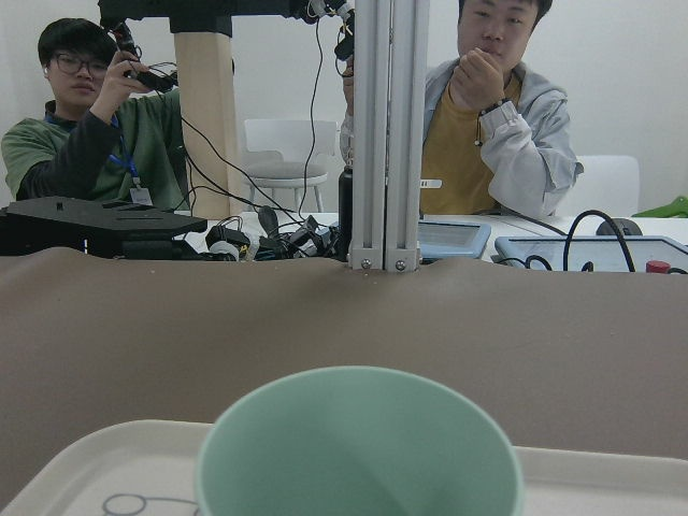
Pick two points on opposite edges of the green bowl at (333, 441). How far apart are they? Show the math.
Real span ≈ 8.3 cm
Opposite edges: (204, 441), (507, 441)
Span in the image = 507 − 204 = 303 px
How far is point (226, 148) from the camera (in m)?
1.129
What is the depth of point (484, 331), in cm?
37.3
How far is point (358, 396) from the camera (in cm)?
17.2
